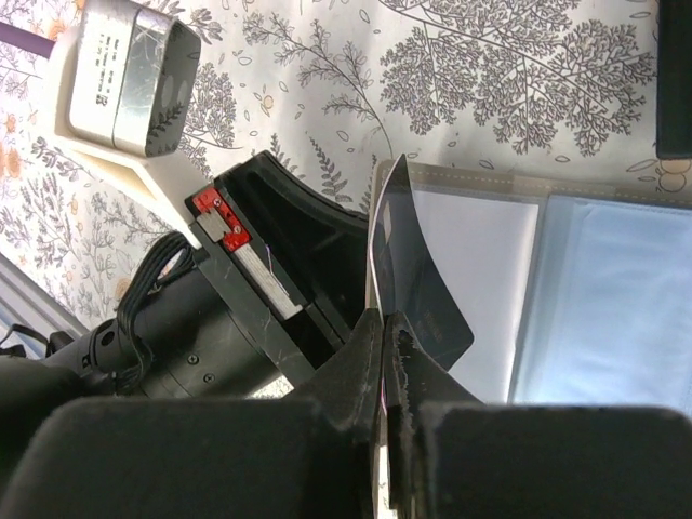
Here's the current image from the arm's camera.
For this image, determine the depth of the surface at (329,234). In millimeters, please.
170
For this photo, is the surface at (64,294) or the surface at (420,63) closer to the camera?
surface at (420,63)
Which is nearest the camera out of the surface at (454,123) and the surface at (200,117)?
surface at (454,123)
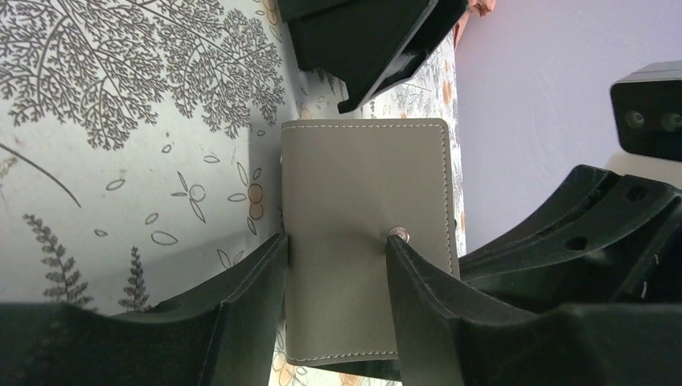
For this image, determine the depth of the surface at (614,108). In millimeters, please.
184
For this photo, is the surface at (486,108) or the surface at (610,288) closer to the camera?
surface at (610,288)
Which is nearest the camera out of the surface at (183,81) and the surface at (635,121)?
surface at (183,81)
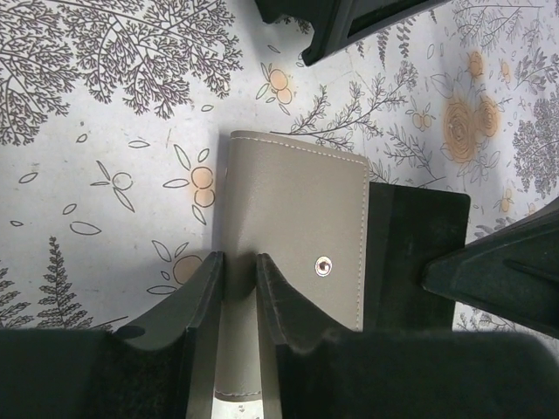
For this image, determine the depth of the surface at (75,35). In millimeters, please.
121
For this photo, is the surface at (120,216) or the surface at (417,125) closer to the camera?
surface at (120,216)
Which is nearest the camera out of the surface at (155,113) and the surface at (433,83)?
surface at (155,113)
